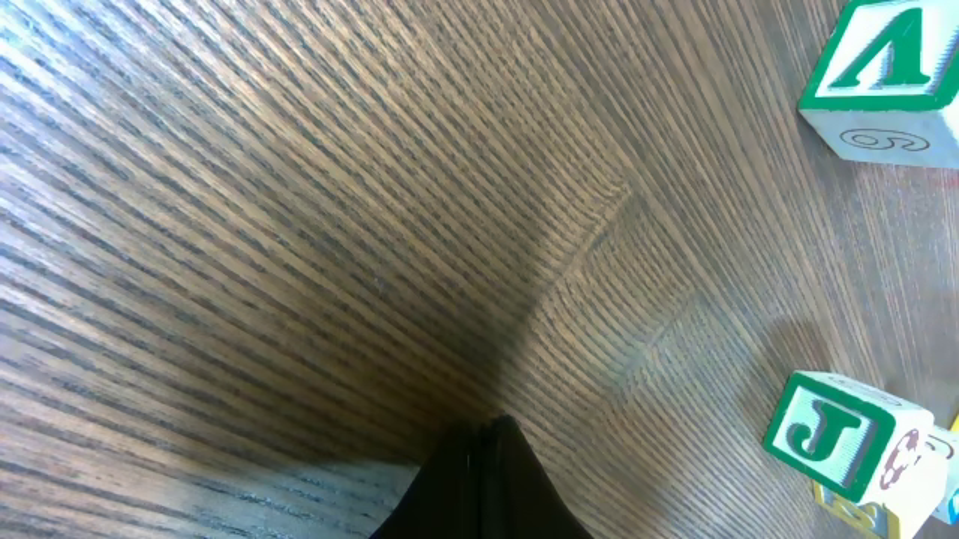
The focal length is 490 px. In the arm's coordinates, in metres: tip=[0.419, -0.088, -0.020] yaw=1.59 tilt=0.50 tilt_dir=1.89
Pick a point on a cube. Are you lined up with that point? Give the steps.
Cube: at (847, 433)
Spot straight below the gripper: (470, 433)
Gap right in the image ≈ 0.115 m
Gap up in the image ≈ -0.027 m
Image right, in the arm's axes = (cos(yaw), sin(yaw)) = (cos(1.59), sin(1.59)) = (-0.019, 1.000)
Image up, in the arm's axes = (-sin(yaw), cos(yaw)) = (-1.000, -0.019)
Move = gap right · image right + gap up · image up = 0.115 · (-0.019, 1.000) + (-0.027) · (-1.000, -0.019) = (0.025, 0.116) m
Target = tip + move = (0.419, -0.088) + (0.025, 0.116) = (0.444, 0.028) m
Distance to move = √(0.025² + 0.116²) = 0.119 m
Lined up (within 0.02 m)? 0.119 ≥ 0.02, so no
